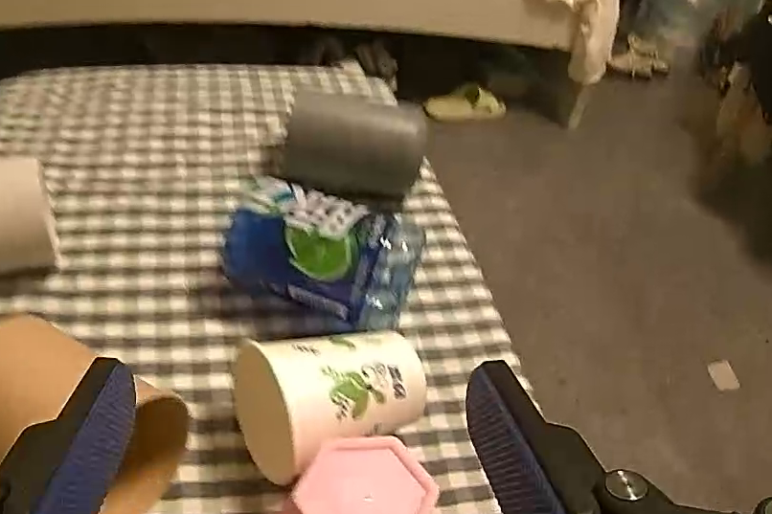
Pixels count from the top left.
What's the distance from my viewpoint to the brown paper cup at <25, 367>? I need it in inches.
9.0 inches.

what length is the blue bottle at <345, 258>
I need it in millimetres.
Best guess, 108 millimetres.

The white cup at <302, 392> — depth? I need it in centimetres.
Roughly 24.8 centimetres.

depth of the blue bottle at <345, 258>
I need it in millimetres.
Maybe 321 millimetres.

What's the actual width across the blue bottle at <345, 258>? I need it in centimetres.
About 6.6 centimetres across.

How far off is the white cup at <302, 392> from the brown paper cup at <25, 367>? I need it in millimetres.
The distance is about 121 millimetres.

